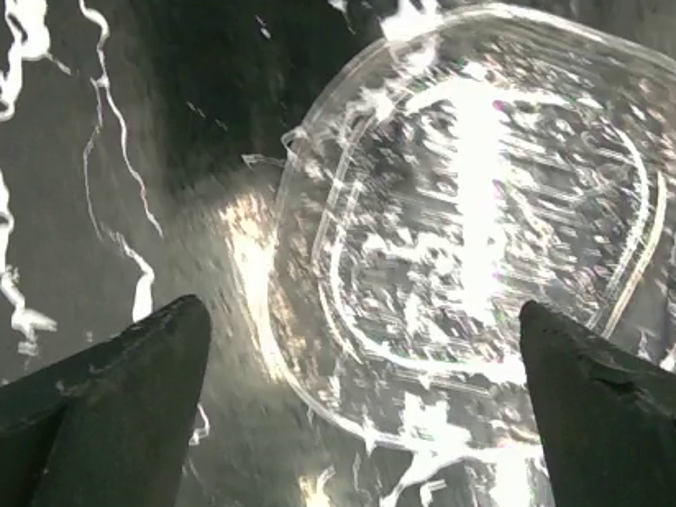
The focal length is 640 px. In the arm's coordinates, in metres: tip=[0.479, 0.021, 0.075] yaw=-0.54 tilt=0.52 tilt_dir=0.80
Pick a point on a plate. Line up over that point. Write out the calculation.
Plate: pixel (504, 217)
Where the gripper would land: (344, 223)
Gap right in the image ≈ 0.052 m
Gap up in the image ≈ 0.000 m
Image right, in the arm's axes = (cos(yaw), sin(yaw)) = (cos(-0.54), sin(-0.54)) = (0.858, -0.514)
Image up, in the arm's axes = (-sin(yaw), cos(yaw)) = (0.514, 0.858)
Move = gap right × image right + gap up × image up = 0.052 × (0.858, -0.514) + 0.000 × (0.514, 0.858) = (0.045, -0.027) m
New position = tip + move = (0.479, 0.021) + (0.045, -0.027) = (0.524, -0.006) m
Length of the move = √(0.045² + (-0.027)²) = 0.052 m
Already lined up (within 0.02 m)? 0.052 ≥ 0.02, so no
